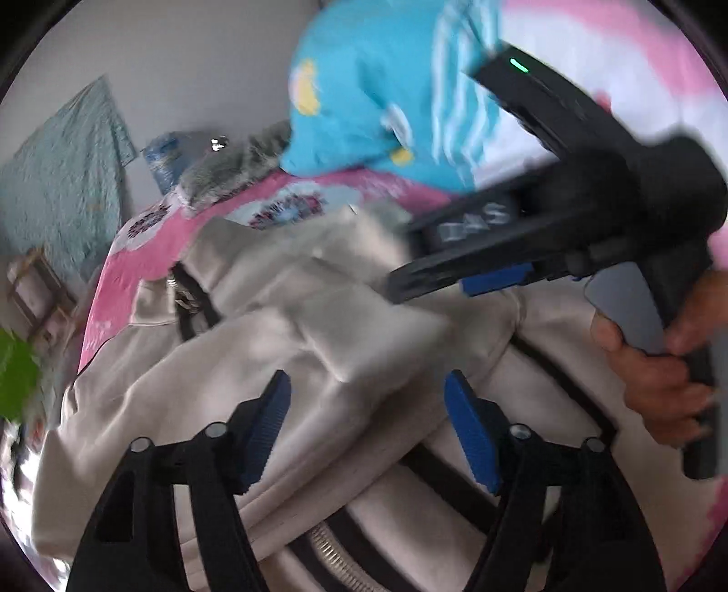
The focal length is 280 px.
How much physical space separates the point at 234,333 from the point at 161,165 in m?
1.65

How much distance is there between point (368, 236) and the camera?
25.5cm

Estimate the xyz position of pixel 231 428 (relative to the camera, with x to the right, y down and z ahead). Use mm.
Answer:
(-42, 39, 74)

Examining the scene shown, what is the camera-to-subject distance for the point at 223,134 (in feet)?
4.53

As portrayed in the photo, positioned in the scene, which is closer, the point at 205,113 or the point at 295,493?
the point at 295,493

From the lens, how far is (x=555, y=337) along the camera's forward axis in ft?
0.53

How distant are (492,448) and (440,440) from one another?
79 millimetres

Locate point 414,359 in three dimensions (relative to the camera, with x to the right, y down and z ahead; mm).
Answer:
(31, 32, 165)

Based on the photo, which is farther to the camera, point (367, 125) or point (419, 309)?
point (367, 125)

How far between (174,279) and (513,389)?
1.022 ft

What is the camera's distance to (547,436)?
0.404ft

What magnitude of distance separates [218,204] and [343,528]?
53.9 centimetres

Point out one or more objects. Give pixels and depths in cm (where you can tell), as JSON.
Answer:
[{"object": "blue pillow", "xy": [364, 91], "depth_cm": 25.8}, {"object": "pink patterned bedspread", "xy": [137, 269], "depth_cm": 34.7}, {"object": "zipper", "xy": [337, 551]}]

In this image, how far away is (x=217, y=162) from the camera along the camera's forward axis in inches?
19.65

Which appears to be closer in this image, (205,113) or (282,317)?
(282,317)

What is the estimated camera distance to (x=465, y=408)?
90 millimetres

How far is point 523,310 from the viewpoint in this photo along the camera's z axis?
17.8 cm

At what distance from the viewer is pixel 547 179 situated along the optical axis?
0.07 meters
